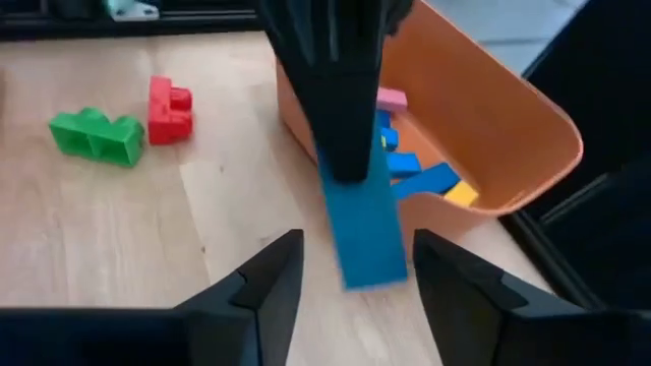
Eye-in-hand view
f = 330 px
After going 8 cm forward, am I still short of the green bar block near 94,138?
Yep.

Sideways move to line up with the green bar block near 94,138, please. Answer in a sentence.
I need to move sideways to line up with the green bar block near 94,138, and the move is 20.9 cm left.

